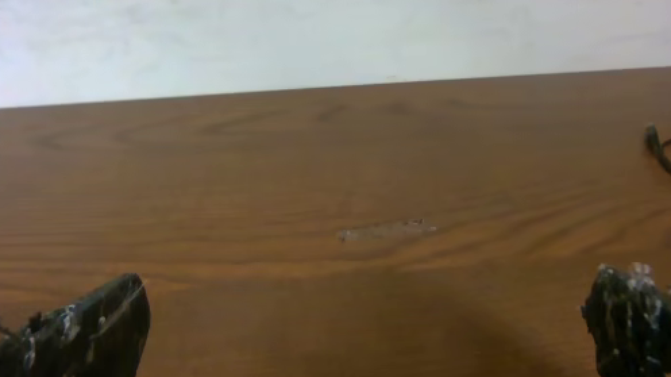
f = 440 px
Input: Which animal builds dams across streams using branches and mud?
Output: The beaver
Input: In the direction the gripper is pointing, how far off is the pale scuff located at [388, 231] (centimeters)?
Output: 23.2 cm.
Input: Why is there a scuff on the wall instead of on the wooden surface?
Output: The scuff near the middle is actually on the wooden surface, not on the wall.
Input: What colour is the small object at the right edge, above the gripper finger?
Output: Black or very dark
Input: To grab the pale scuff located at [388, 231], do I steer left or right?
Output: Right.
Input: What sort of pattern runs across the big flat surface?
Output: Wavy wood grain
